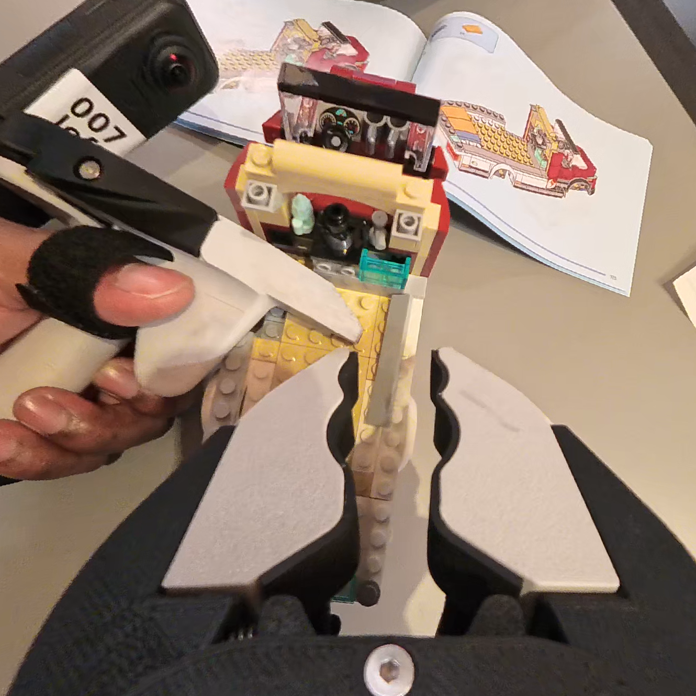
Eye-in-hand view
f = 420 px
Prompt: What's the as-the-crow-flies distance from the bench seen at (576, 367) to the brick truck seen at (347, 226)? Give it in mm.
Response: Approximately 180 millimeters

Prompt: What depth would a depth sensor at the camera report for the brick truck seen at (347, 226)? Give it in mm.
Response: Approximately 131 millimeters

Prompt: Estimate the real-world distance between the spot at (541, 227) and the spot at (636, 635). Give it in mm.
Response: Approximately 251 millimeters

